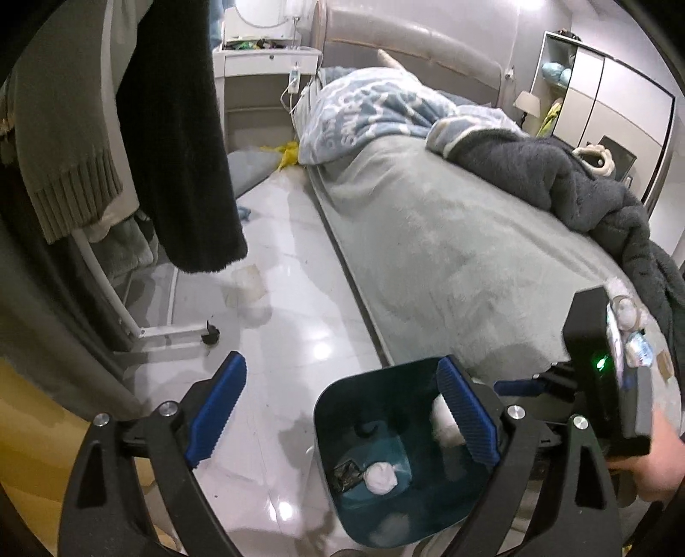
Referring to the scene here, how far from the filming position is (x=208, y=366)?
1.812 ft

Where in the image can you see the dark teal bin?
(338, 411)

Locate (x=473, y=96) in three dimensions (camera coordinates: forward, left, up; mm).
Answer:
(1406, -1000, 1401)

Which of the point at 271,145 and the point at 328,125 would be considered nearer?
the point at 328,125

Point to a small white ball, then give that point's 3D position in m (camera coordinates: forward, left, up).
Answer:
(380,478), at (0.405, -0.078, -0.377)

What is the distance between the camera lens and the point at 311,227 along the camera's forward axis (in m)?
0.972

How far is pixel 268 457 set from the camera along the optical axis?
443 mm

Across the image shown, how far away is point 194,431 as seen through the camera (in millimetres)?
61

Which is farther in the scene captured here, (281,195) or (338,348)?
(281,195)

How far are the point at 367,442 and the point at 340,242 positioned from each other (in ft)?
1.790

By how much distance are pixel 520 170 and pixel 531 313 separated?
288 millimetres

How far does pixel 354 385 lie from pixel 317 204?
91.6cm

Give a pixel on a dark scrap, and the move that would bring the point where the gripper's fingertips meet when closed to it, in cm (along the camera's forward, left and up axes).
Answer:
(348, 471), offset (28.8, -1.6, -33.2)

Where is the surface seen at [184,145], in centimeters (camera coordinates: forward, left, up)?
(23.8, 18.2, 16.2)

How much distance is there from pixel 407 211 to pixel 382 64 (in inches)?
44.91

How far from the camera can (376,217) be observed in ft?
1.816

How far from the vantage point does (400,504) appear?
0.383 meters

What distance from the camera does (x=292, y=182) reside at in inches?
47.46

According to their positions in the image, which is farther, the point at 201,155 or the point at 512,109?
the point at 512,109

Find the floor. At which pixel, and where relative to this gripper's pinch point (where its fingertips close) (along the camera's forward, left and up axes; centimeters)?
[291, 326], offset (54.0, 12.6, -7.5)

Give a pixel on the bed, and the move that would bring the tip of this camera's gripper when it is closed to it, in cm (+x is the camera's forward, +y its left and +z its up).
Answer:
[450,257], offset (22.5, -15.9, 7.3)

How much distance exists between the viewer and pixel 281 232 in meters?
0.931
